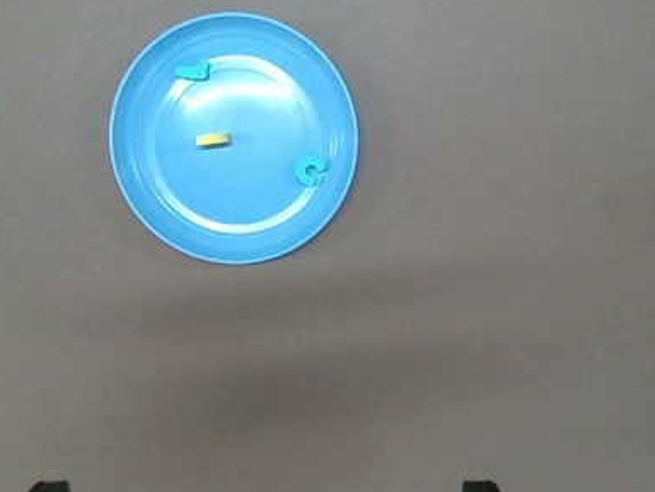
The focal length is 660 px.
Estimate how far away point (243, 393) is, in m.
0.580
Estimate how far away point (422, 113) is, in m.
0.549
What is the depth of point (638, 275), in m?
0.576
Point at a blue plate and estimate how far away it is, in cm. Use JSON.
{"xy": [231, 127], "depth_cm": 54.0}
